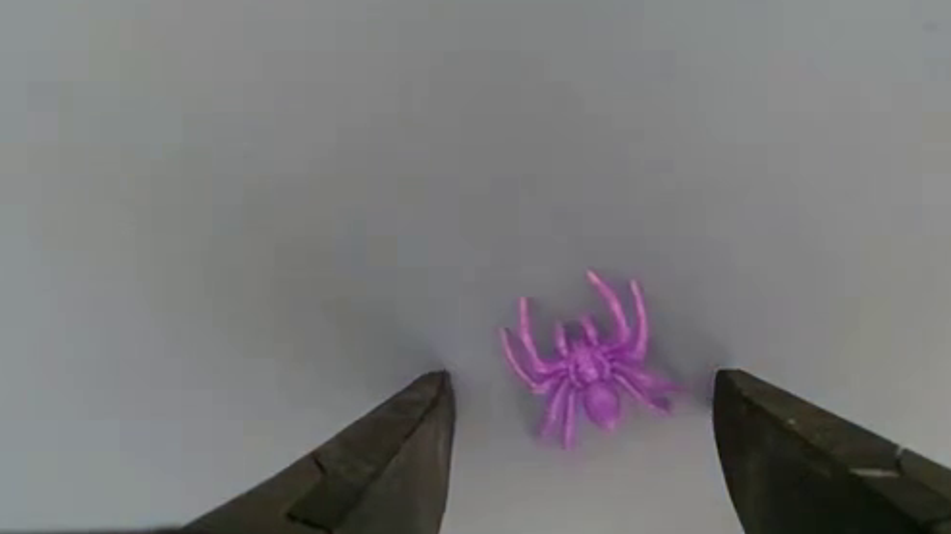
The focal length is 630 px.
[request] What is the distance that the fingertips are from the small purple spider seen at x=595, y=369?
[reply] The gap from the gripper tips to the small purple spider seen at x=595, y=369 is around 0.9 cm.
